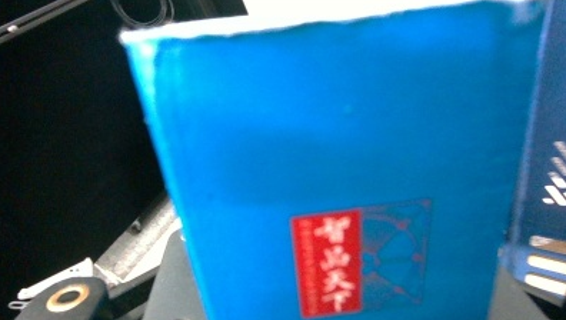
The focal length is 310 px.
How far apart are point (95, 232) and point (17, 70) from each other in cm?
70.8

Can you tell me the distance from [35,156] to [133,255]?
0.71 metres

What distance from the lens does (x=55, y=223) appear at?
1197mm

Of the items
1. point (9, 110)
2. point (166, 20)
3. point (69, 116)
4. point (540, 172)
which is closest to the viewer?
point (540, 172)

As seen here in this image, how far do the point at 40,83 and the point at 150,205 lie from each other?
2.519 ft

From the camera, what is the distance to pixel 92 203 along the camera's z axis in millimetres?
1325

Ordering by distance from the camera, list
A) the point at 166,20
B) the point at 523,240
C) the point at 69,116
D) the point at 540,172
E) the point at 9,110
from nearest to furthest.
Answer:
the point at 540,172 < the point at 523,240 < the point at 9,110 < the point at 69,116 < the point at 166,20

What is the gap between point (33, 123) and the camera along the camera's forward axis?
1091 millimetres

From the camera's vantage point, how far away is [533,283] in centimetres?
31.5

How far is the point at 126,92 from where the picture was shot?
1394mm

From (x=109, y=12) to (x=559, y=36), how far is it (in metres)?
1.48

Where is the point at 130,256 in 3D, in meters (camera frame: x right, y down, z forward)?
(-0.793, 0.503, 1.587)

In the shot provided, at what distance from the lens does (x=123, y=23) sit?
1331 millimetres

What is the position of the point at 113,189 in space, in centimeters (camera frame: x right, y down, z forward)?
(-78.0, 13.5, 140.7)

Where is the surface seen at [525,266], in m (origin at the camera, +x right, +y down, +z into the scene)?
(0.255, 0.112, 0.328)

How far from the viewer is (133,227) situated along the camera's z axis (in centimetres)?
171.9

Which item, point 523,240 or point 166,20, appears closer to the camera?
point 523,240

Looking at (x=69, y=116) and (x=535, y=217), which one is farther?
(x=69, y=116)

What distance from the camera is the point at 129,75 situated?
1.39m

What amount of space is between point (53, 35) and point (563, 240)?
147.1 cm

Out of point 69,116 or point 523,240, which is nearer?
point 523,240

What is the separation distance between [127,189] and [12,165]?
18.94 inches

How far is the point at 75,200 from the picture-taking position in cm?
125.7
